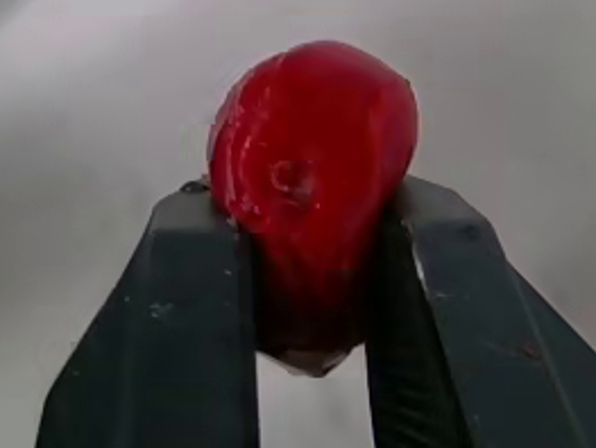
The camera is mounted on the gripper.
Please report the distance between the lens and the spot at (250, 240).
Answer: 3.1 in
What's the depth to the single red cherry at (309, 148)?
Answer: 3.1 in
Distance, the single red cherry at (309, 148) to the spot at (71, 419)?
Answer: 1.2 in
Please verify whether the lens is less than 7 in from the spot at (420, 254). Return a boolean.
Answer: true
Depth of the spot at (155, 331) from the viewer?
Answer: 2.6 in
Quick one: depth of the spot at (71, 419)?
Answer: 2.5 in
